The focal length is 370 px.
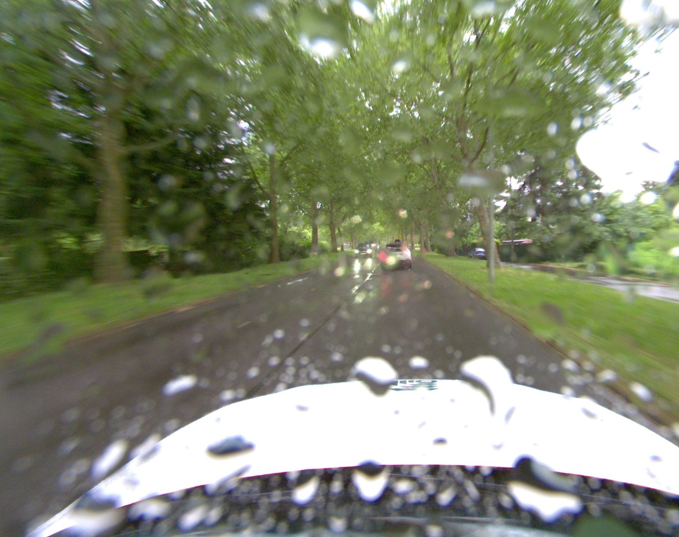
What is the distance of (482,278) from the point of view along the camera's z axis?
41.6ft

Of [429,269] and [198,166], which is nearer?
[429,269]

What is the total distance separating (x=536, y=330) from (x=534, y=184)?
25425 millimetres

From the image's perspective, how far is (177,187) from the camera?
24128mm

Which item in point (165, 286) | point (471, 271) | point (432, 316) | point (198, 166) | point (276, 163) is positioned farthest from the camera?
point (276, 163)

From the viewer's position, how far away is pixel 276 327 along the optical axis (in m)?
7.33

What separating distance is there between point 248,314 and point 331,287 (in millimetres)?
5069

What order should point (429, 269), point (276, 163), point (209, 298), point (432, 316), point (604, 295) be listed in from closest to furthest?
point (432, 316), point (604, 295), point (209, 298), point (429, 269), point (276, 163)

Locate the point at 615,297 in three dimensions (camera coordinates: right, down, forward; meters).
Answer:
(6.75, 0.74, 8.17)

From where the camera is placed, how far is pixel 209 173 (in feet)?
84.0

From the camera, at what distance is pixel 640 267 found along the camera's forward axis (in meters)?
15.4

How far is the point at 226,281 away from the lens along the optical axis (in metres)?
14.8

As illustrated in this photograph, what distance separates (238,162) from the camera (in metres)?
32.4

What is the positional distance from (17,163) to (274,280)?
10.2m

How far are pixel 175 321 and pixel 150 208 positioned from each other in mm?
20952

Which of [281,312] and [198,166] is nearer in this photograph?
[281,312]

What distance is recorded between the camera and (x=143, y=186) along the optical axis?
67.3 ft

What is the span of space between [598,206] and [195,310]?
95.6ft

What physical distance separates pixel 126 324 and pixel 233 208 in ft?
66.1

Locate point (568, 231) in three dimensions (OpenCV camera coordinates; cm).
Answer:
(1693, -263, 2492)

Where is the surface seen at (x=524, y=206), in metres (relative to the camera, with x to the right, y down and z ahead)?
(14.28, -4.69, 26.37)

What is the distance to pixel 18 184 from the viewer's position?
16.3m

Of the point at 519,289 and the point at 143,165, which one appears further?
the point at 143,165
